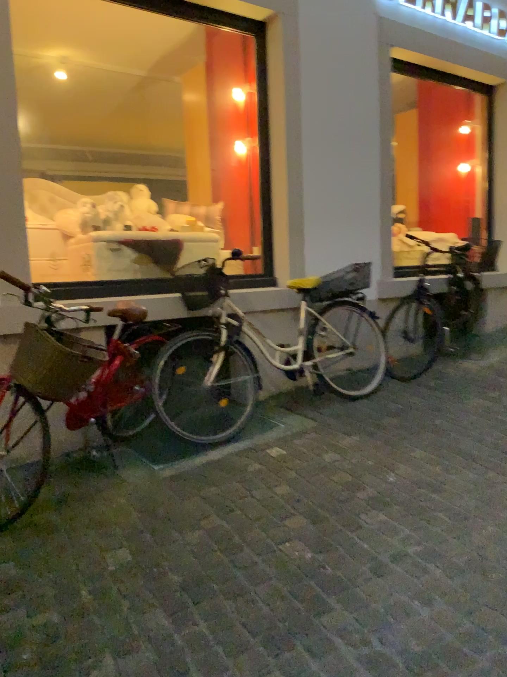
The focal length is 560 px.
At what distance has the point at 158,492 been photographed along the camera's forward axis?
2758 mm

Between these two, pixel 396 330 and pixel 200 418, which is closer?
pixel 200 418

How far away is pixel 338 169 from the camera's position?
440cm

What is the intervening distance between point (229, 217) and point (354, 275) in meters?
1.47

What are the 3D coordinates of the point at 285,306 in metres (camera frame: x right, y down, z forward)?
(0.24, -0.17, 4.03)

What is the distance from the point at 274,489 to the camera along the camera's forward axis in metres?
2.71

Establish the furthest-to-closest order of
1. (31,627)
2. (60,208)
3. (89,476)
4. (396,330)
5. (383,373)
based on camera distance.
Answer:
1. (396,330)
2. (383,373)
3. (60,208)
4. (89,476)
5. (31,627)

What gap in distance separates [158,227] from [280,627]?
2774mm

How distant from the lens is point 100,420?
3375 mm

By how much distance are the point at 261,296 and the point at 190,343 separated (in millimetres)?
757

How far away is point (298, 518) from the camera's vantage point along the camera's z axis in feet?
7.99

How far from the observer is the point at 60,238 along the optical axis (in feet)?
11.0

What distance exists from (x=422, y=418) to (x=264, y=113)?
246cm

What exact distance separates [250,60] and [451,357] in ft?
9.62

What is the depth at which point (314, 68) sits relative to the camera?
4.25 meters

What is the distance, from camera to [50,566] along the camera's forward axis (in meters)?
2.19

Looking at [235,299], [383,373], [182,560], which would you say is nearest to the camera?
[182,560]

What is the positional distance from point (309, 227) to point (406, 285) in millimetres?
1041

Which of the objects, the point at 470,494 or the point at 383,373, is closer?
the point at 470,494

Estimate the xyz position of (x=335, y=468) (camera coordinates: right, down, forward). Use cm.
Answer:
(43, 71, 290)

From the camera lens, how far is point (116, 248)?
378cm

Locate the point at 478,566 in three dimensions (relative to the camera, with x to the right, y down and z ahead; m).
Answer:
(0.82, 0.86, 2.05)

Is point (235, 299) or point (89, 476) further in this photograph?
point (235, 299)
